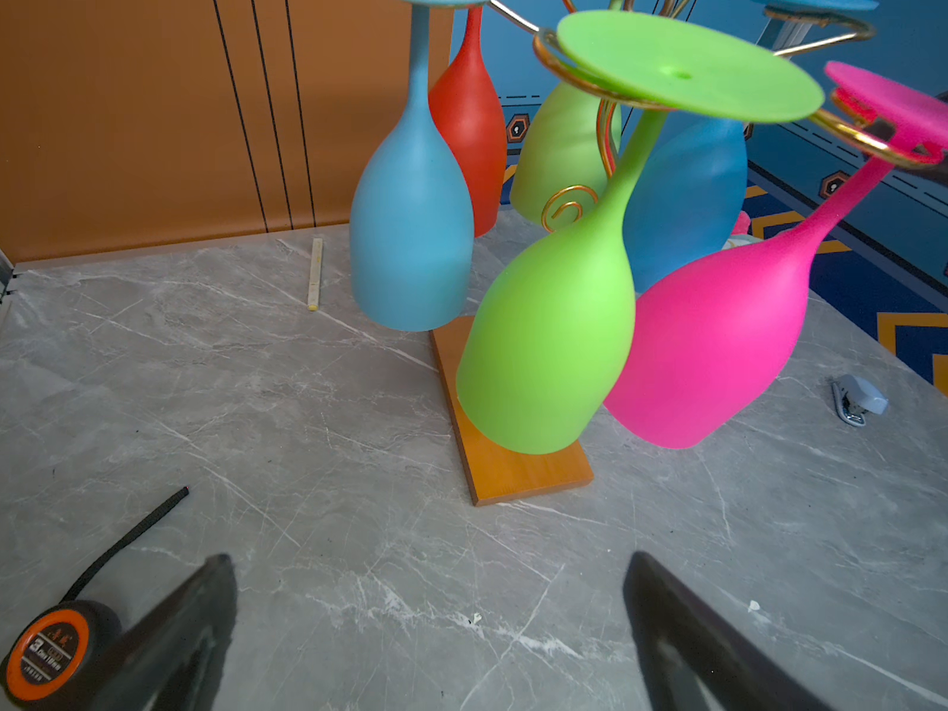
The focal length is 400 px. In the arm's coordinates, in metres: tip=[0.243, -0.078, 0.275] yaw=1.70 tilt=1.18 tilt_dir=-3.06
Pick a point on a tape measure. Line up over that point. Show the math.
Tape measure: pixel (55, 652)
Where the gripper would land: (390, 673)
Offset right in the picture ~ -0.217 m
Offset up in the picture ~ 0.008 m
Picture right, in the arm's axes = (cos(yaw), sin(yaw)) = (cos(1.70), sin(1.70)) = (-0.129, 0.992)
Picture up, in the arm's axes = (-sin(yaw), cos(yaw)) = (-0.992, -0.129)
Move = offset right * picture right + offset up * picture up = -0.217 * (-0.129, 0.992) + 0.008 * (-0.992, -0.129) = (0.020, -0.216) m
Target = tip + move = (0.243, -0.078) + (0.020, -0.216) = (0.263, -0.294) m
Distance to move = sqrt(0.020**2 + (-0.216)**2) = 0.217 m
Lined up before moving (within 0.02 m)? 0.217 >= 0.02, so no
